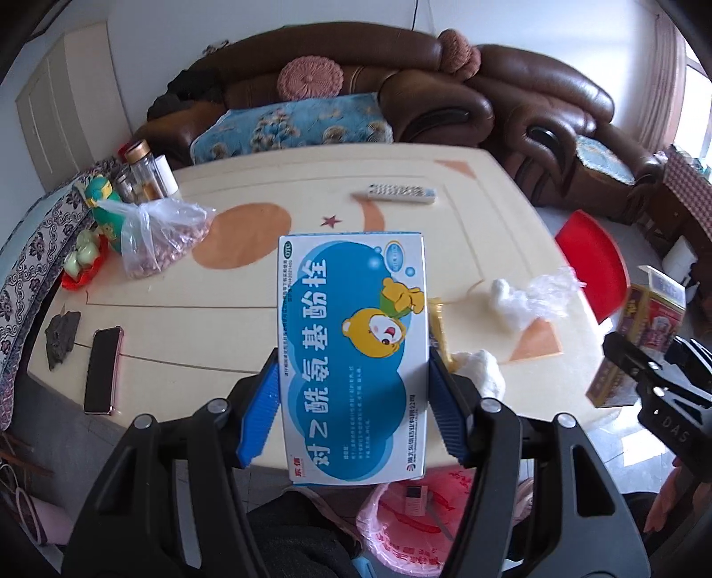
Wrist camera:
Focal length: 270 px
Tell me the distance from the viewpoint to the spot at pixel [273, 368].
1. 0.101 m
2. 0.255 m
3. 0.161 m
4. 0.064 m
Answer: 1.
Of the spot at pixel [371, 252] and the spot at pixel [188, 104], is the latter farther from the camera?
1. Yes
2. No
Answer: 1.
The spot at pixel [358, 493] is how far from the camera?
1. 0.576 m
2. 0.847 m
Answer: 1.
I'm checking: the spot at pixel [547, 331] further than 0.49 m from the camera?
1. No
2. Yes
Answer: 1.
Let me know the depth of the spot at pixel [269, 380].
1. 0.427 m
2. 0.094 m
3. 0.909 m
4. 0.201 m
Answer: 2.
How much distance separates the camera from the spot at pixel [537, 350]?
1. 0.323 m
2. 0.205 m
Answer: 1.
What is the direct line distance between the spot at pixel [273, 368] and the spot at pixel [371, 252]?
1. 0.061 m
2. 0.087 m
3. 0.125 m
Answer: 1.
